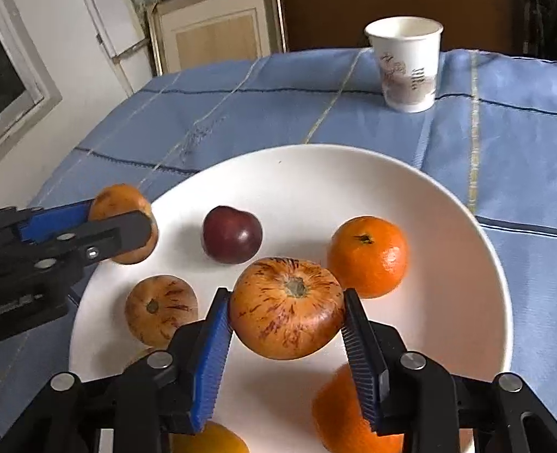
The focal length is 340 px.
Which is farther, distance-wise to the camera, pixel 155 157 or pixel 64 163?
pixel 64 163

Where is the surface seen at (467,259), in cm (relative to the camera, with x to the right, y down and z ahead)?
(10.2, 1.8, 16.0)

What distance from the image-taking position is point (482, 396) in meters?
0.066

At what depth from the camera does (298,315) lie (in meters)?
0.103

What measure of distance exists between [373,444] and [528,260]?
0.153 meters

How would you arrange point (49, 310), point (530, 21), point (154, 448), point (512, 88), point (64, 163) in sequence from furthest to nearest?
point (530, 21), point (64, 163), point (512, 88), point (49, 310), point (154, 448)

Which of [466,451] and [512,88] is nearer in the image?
[466,451]

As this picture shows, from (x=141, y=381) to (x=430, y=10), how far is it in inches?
46.09

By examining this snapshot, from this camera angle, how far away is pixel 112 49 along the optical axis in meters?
1.185

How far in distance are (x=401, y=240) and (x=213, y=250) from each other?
0.372 ft

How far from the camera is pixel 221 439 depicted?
123 mm

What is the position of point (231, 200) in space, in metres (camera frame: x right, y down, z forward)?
(-0.036, -0.020, 0.256)

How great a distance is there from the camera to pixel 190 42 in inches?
47.55

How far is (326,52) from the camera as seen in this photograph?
0.431 m

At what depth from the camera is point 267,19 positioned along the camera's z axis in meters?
1.029

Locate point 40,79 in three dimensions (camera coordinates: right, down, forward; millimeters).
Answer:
(-967, -574, 1001)

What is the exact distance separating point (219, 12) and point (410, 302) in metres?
1.282

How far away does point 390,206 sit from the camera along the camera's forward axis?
0.691ft

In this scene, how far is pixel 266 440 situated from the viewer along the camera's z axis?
146 millimetres

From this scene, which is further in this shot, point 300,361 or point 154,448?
point 300,361

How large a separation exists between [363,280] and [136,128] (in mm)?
406

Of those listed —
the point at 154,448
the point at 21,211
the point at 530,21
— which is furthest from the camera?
the point at 530,21

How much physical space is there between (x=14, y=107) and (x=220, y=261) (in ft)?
4.400
